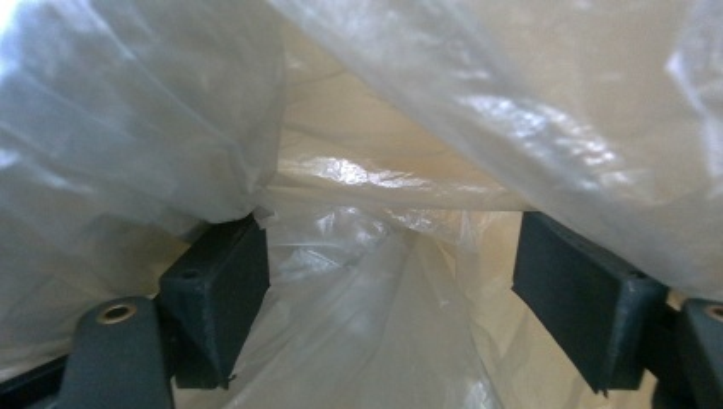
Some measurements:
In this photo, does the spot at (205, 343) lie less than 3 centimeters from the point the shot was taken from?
No.
